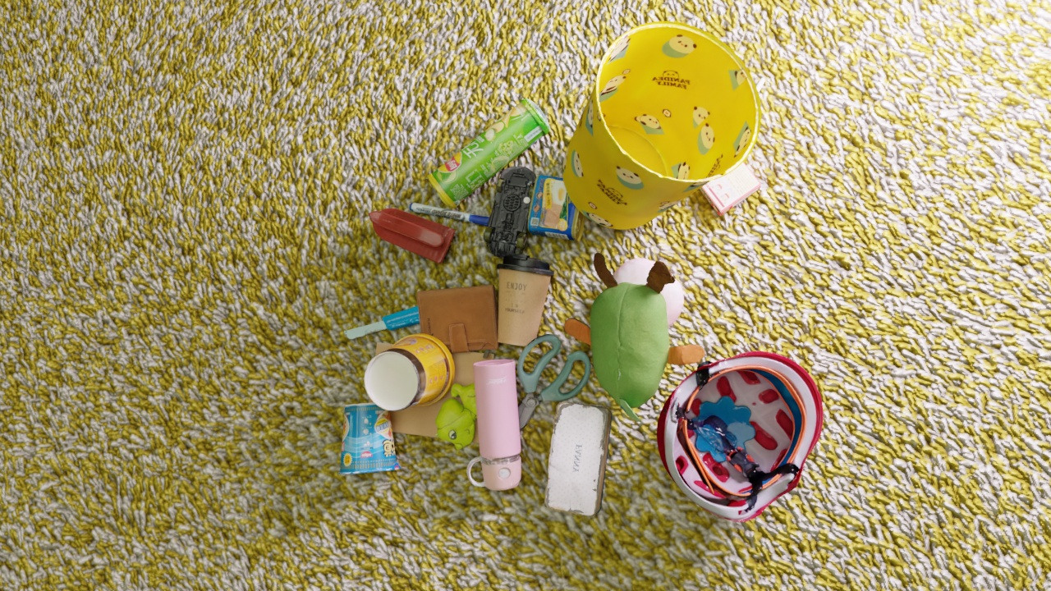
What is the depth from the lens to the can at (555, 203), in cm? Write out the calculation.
Edges: (555, 176), (555, 238)
Real span across the view: about 10.0 cm
Span in pixels = 238 - 176 = 62 px
Focal length: about 750 px
Distance from the camera = focal length * real span / span in pixels = 750 * 10.0 / 62 = 121.0 cm
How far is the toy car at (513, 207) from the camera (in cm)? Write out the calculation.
Edges: (517, 166), (502, 257)
Real span across the view: about 15.3 cm
Span in pixels = sqrt((517 - 502)^2 + (257 - 166)^2) = 92 px
Distance from the camera = focal length * real span / span in pixels = 750 * 15.3 / 92 = 124.7 cm
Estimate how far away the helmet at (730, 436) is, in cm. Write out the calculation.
Edges: (742, 353), (742, 521)
Real span across the view: about 24.3 cm
Span in pixels = 521 - 353 = 168 px
Distance from the camera = focal length * real span / span in pixels = 750 * 24.3 / 168 = 108.5 cm
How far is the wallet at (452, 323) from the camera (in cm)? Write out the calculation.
Edges: (419, 319), (497, 319)
Real span across the view: about 12.7 cm
Span in pixels = 497 - 419 = 78 px
Distance from the camera = focal length * real span / span in pixels = 750 * 12.7 / 78 = 122.1 cm
